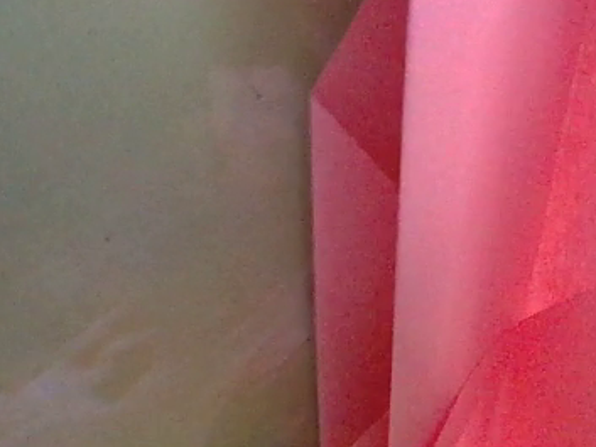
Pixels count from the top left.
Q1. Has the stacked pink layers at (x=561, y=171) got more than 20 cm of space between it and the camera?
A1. No.

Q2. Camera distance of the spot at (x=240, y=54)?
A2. 7.6 cm.

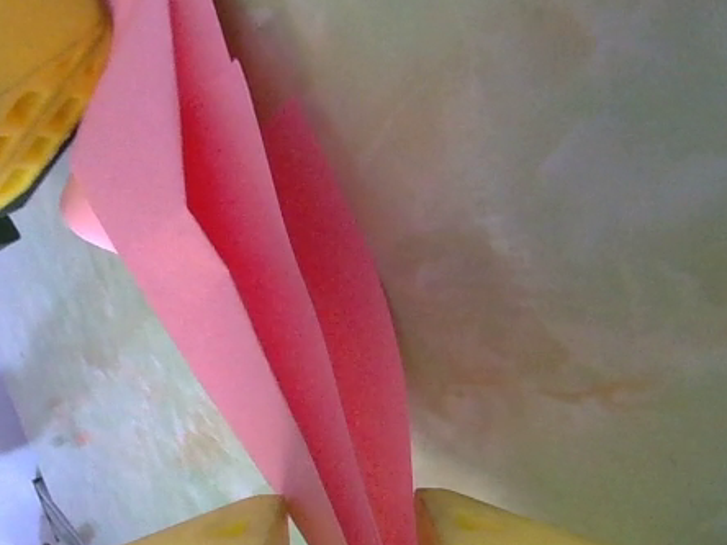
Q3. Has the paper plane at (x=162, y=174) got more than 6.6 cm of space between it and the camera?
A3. Yes.

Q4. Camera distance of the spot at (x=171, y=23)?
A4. 11.2 cm.

